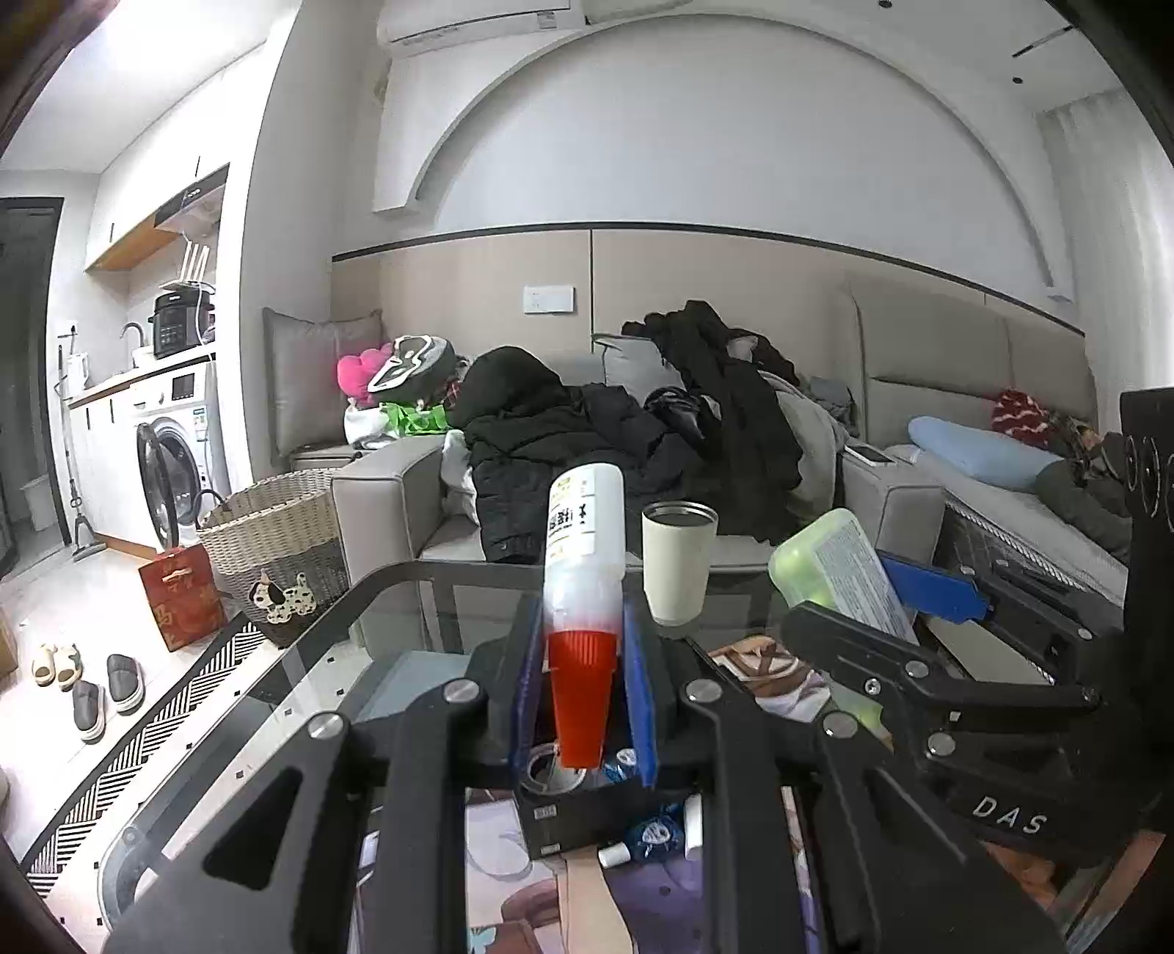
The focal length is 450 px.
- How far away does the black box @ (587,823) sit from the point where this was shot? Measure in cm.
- 21.9 centimeters
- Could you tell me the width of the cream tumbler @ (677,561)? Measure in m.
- 0.075 meters
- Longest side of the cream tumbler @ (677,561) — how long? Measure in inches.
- 5.8 inches
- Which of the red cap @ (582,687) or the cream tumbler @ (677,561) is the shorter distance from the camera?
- The red cap
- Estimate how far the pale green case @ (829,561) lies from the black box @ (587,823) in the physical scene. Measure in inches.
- 8.5 inches
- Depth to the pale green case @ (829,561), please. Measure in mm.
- 131 millimeters
